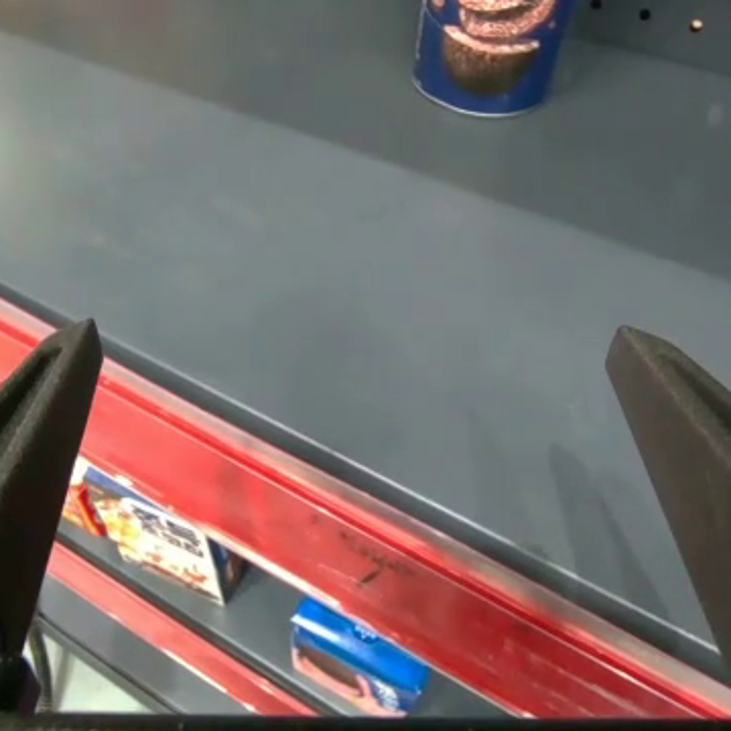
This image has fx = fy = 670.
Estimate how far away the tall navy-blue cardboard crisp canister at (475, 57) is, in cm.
30.1
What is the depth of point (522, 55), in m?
0.291
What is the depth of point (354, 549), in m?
0.195
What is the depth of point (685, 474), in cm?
9.8
